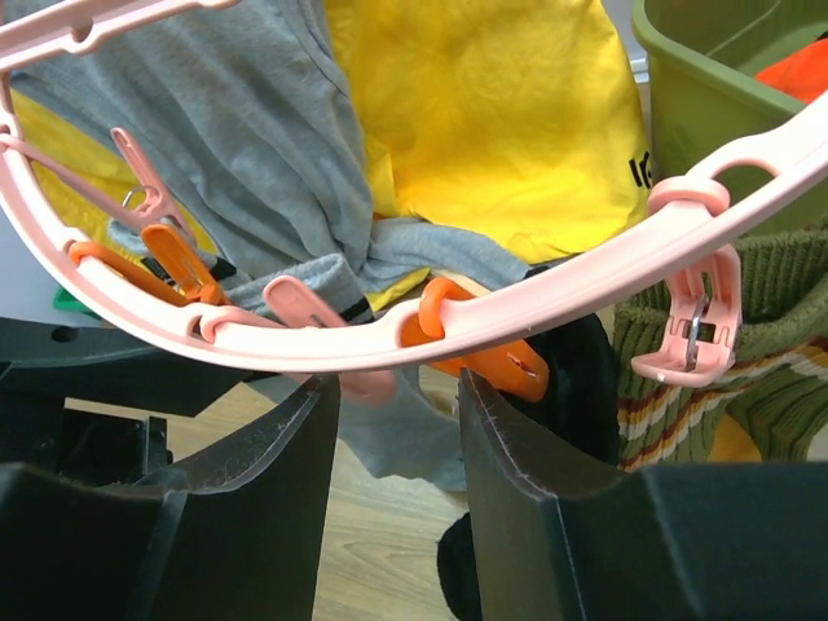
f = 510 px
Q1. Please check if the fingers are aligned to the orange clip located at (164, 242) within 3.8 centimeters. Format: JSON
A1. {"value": false}

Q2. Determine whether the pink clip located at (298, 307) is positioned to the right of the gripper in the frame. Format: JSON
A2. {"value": false}

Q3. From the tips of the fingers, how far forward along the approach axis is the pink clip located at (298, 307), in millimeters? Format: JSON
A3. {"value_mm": 11}

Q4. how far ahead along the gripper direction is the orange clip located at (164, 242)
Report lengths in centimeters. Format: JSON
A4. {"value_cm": 5.3}

